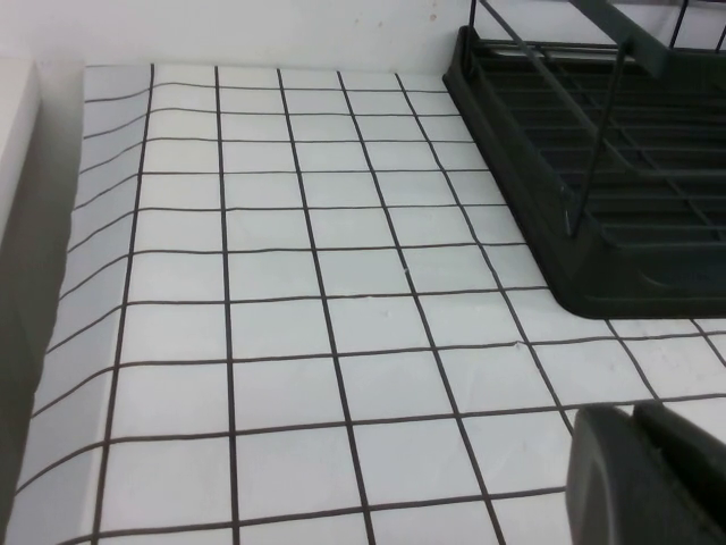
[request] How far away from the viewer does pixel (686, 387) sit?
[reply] Pixel (686, 387) sits about 339 mm away.
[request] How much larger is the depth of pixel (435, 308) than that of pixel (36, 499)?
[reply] by 104 mm
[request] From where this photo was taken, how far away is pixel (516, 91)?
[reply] 537 mm from the camera.
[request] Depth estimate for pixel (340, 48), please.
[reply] About 571 mm from the camera.
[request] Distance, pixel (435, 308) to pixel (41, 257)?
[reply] Close to 427 mm.
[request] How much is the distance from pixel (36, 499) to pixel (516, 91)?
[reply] 431 mm
